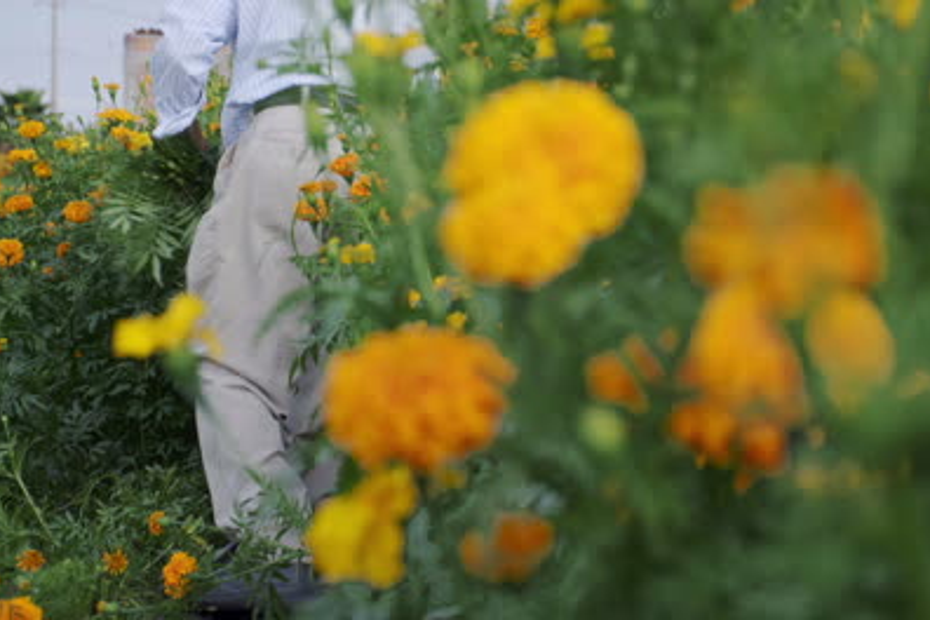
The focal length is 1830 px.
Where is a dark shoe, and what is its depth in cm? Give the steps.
Location: (278, 585)
Opposite edges: (200, 602), (318, 581)
Apparent span = sqrt((318 - 200)**2 + (602 - 581)**2) = 120 px
Real span ~ 26.1 cm
Distance from the camera = focal length * real span / apparent span = 1830 * 26.1 / 120 = 398.0 cm
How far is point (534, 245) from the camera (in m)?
2.142
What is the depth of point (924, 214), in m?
2.272
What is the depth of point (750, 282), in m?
2.081
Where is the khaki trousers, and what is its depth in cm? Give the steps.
Location: (250, 332)
Opposite edges: (254, 524), (264, 111)
Apparent span = sqrt((264 - 254)**2 + (524 - 111)**2) = 413 px
Real span ~ 100.1 cm
Distance from the camera = focal length * real span / apparent span = 1830 * 100.1 / 413 = 443.5 cm
